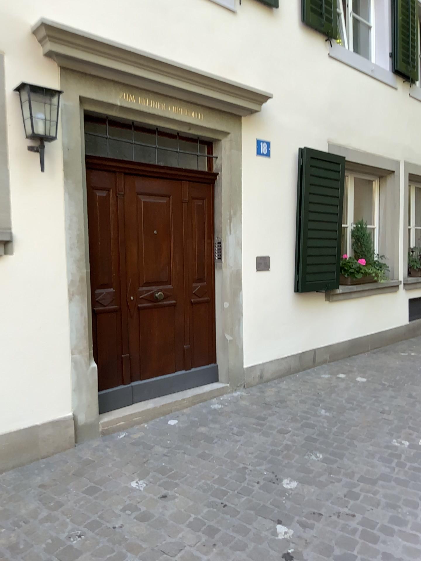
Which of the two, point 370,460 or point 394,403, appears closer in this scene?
point 370,460

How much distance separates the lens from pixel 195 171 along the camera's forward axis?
165 inches

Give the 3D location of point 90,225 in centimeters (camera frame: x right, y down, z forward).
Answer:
(-91, -40, 350)

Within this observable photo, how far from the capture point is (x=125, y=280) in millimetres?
3773

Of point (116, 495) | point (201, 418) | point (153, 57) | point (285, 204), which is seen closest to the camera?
point (116, 495)

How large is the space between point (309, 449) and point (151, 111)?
9.09ft

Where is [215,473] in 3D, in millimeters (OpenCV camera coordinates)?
(22, 1210, 2904)

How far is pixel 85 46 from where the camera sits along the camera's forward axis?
3111 millimetres

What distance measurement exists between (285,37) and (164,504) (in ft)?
15.0

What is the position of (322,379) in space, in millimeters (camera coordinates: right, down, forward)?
(1124, 1016, 4730)

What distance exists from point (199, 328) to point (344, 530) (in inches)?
89.9

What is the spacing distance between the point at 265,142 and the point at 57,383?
9.72 ft

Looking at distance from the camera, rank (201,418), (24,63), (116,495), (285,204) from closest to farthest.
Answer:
(116,495) < (24,63) < (201,418) < (285,204)

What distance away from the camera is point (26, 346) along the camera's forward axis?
3.05m

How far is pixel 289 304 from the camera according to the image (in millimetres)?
4992

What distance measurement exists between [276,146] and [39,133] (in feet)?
8.24

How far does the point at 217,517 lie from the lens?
247 centimetres

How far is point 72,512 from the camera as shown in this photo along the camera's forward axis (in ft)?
8.18

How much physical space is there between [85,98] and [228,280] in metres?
2.01

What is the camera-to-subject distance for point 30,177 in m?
3.03

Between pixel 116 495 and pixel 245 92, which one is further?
pixel 245 92

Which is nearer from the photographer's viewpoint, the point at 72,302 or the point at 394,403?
the point at 72,302

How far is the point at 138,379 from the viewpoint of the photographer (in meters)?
3.91
